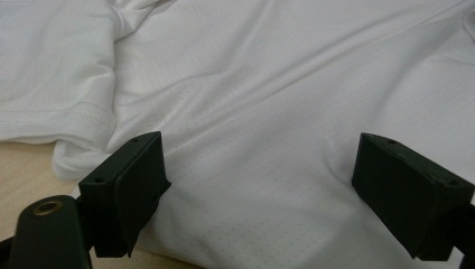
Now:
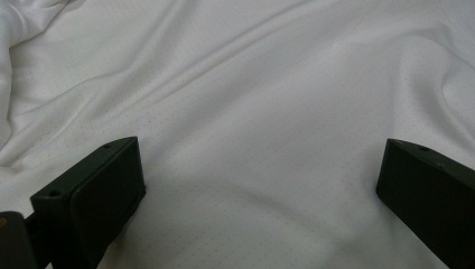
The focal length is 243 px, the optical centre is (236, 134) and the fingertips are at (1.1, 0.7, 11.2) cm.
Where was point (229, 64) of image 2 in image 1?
[315, 75]
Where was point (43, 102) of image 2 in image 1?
[140, 96]
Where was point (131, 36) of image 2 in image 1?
[217, 40]
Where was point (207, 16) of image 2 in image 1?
[290, 26]
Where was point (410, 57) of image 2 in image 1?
out of view
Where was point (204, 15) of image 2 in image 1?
[287, 25]
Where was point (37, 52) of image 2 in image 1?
[130, 49]
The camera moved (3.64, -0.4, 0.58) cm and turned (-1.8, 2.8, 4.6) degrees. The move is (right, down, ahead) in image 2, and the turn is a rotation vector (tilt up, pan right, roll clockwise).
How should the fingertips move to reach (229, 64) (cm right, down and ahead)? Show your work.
In image 1: (315, 75)
Lens distortion: small
Corrected for the turn = (315, 75) rotated by (1.8, -2.8, -4.6) degrees = (297, 62)
Disparity in x = 297 − 229 = 68 px
Pixels from centre = 297 − 236 = 61 px
Depth = (focal length × move right − pixels from centre × move ahead) / disparity = (243 × 3.64 − 61 × 0.58) / 68 = (884.52 − 35.38) / 68 = 849.14 / 68 = 12.5 cm
Right of the camera = (x − centre x) × depth / focal length = (229 − 236) × 12.5 / 243 = -0.4 cm
Down from the camera = (y − centre y) × depth / focal length = (64 − 134) × 12.5 / 243 = -3.6 cm
From the fingertips = (right, down, depth) − fingertips = (-0.4, -3.6, 12.5) − (1.1, 0.7, 11.2) = (-1.5, -4.3, 1.3) cm
Between the fingers? no
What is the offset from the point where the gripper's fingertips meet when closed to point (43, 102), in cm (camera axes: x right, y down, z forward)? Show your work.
In image 1: (140, 96)
Lens distortion: small
Corrected for the turn = (140, 96) rotated by (1.8, -2.8, -4.6) degrees = (122, 96)
Disparity in x = 122 − 43 = 79 px
Pixels from centre = 122 − 236 = -114 px
Depth = (focal length × move right − pixels from centre × move ahead) / disparity = (243 × 3.64 − (-114) × 0.58) / 79 = (884.52 − (-66.12)) / 79 = 950.64 / 79 = 12.0 cm
Right of the camera = (x − centre x) × depth / focal length = (43 − 236) × 12.0 / 243 = -9.5 cm
Down from the camera = (y − centre y) × depth / focal length = (102 − 134) × 12.0 / 243 = -1.6 cm
From the fingertips = (right, down, depth) − fingertips = (-9.5, -1.6, 12.0) − (1.1, 0.7, 11.2) = (-10.6, -2.3, 0.8) cm
Between the fingers? no
